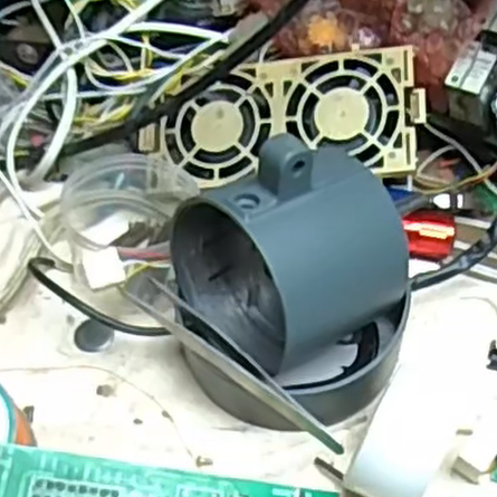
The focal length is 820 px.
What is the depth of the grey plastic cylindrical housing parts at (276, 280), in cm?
34.5
